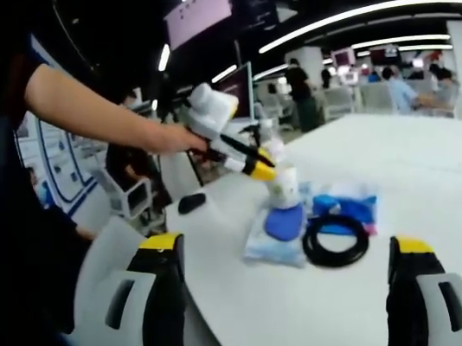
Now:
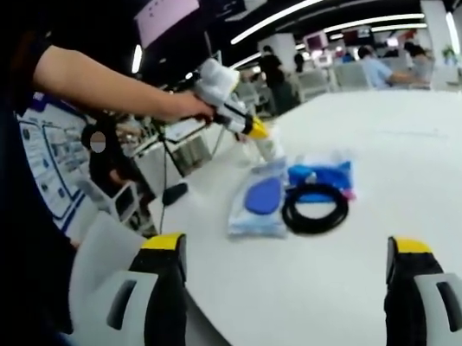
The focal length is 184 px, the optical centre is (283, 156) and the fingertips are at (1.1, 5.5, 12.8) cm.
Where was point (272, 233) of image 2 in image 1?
[291, 262]
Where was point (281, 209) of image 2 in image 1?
[302, 238]
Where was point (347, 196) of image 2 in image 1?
[368, 231]
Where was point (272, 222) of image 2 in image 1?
[292, 251]
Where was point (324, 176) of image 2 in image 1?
[348, 208]
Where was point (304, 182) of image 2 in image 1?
[328, 212]
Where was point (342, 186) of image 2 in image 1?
[365, 220]
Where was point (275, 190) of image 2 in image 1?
[297, 217]
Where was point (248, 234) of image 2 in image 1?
[266, 260]
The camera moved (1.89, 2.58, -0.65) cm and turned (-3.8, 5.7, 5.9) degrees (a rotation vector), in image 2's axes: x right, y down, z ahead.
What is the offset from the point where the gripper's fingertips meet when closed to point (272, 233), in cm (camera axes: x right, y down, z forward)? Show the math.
In image 1: (291, 262)
Lens distortion: too large to triangulate
Depth by eye ≈ 26.7 cm
Right of the camera ≈ -1.7 cm
Down from the camera ≈ 11.9 cm
Offset = (right, down, depth) - fingertips = (-1.7, 11.9, 26.7) - (1.1, 5.5, 12.8) = (-2.8, 6.4, 13.9) cm
Between the fingers? no
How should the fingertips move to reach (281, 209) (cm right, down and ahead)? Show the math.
In image 1: (302, 238)
Lens distortion: too large to triangulate
Depth by eye ≈ 30.6 cm
Right of the camera ≈ -0.4 cm
Down from the camera ≈ 9.1 cm
Offset = (right, down, depth) - fingertips = (-0.4, 9.1, 30.6) - (1.1, 5.5, 12.8) = (-1.5, 3.6, 17.8) cm
Between the fingers? no
